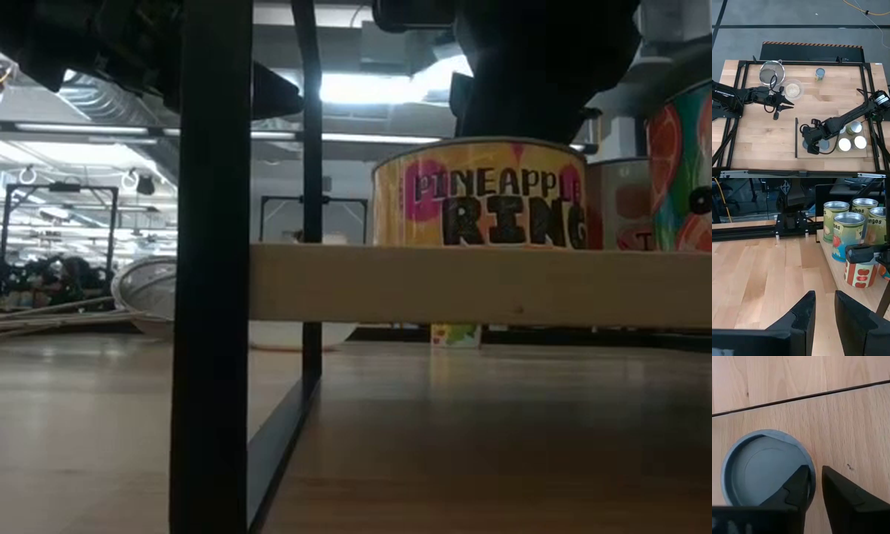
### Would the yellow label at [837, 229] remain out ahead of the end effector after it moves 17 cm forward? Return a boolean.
True

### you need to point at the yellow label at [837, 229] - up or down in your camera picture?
Up

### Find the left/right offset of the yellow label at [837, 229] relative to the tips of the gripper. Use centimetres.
Right by 4.9 cm

